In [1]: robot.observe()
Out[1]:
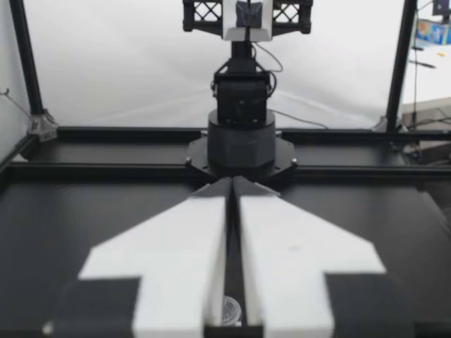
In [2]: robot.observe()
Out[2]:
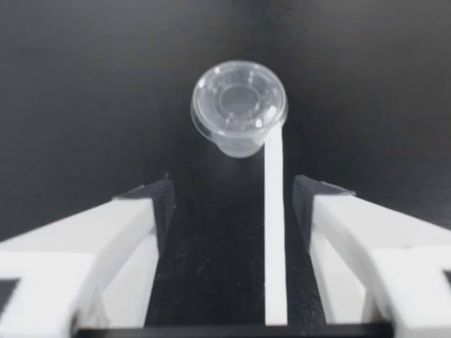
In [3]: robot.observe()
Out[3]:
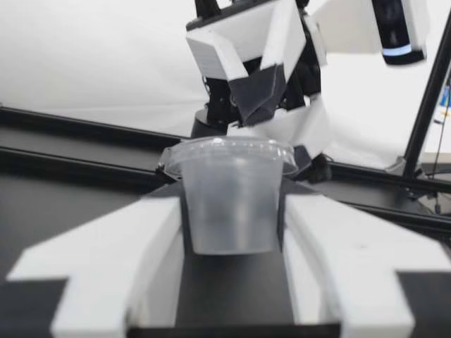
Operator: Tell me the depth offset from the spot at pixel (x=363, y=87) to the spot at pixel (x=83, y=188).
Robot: around -268 millimetres
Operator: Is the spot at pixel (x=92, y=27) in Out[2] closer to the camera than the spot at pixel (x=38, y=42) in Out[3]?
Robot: yes
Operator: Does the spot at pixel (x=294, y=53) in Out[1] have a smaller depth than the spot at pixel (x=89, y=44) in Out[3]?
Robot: no
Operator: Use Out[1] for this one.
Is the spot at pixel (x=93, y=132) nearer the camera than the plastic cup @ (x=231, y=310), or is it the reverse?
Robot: the plastic cup @ (x=231, y=310)
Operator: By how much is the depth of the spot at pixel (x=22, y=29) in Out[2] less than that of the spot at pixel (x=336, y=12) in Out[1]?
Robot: 640 millimetres
